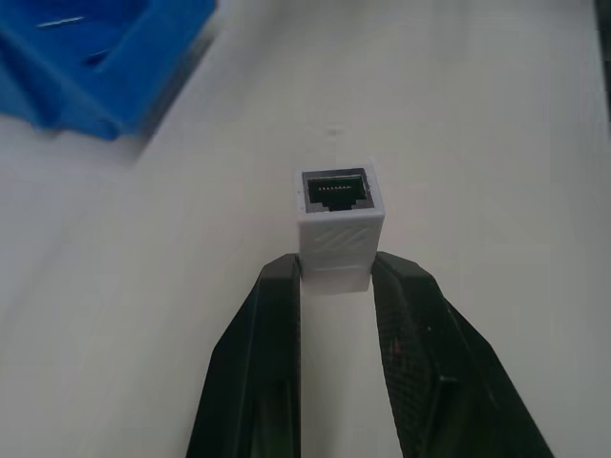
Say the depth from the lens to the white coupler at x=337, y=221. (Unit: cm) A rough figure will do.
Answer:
Roughly 8 cm from the viewpoint.
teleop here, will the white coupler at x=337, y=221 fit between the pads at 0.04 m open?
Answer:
yes
